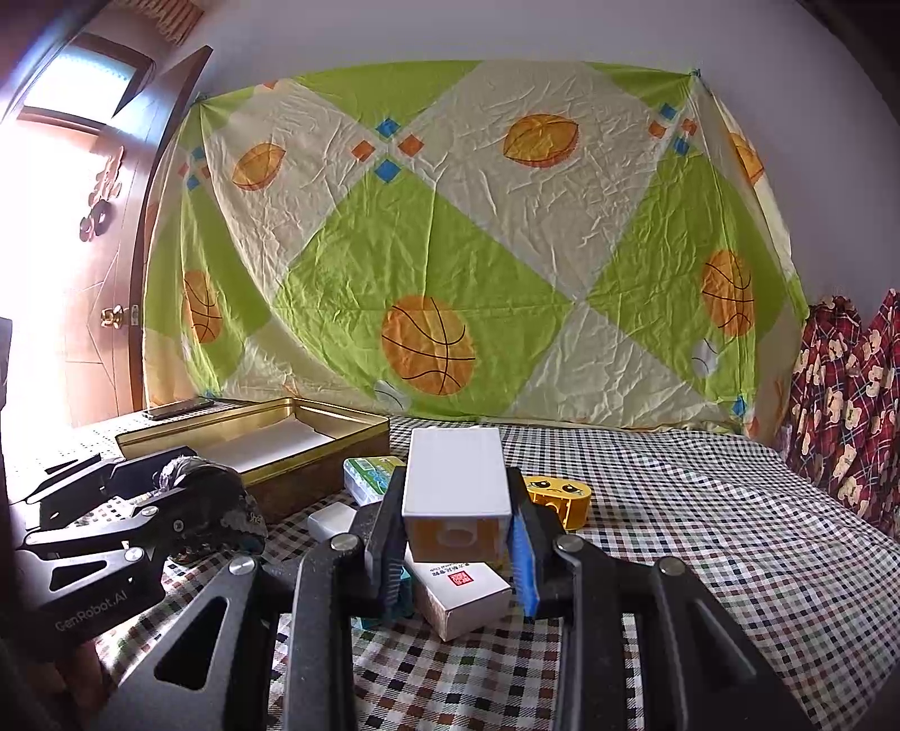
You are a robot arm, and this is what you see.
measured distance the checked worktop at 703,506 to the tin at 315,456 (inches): 15.1
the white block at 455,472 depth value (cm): 10.4
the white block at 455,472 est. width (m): 0.030
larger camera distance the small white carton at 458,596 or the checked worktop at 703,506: checked worktop
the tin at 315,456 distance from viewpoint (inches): 11.1
